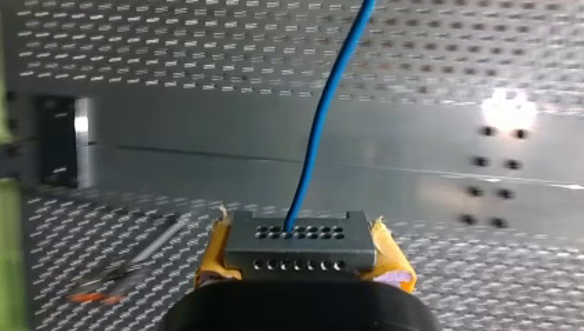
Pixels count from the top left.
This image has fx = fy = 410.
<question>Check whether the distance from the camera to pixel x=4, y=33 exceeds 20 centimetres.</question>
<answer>Yep</answer>
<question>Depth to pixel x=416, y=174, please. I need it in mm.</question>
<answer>420</answer>
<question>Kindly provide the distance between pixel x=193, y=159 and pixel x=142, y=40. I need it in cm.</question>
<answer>12.9</answer>
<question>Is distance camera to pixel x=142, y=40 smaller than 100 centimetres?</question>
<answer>Yep</answer>
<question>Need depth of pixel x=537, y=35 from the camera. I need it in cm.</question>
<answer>37.8</answer>
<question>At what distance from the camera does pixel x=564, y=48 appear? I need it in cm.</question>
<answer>37.8</answer>
